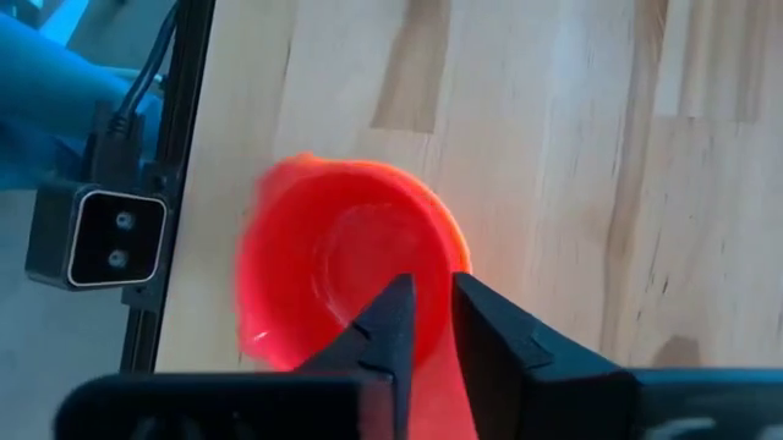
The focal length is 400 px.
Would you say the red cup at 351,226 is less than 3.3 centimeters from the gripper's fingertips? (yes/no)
No
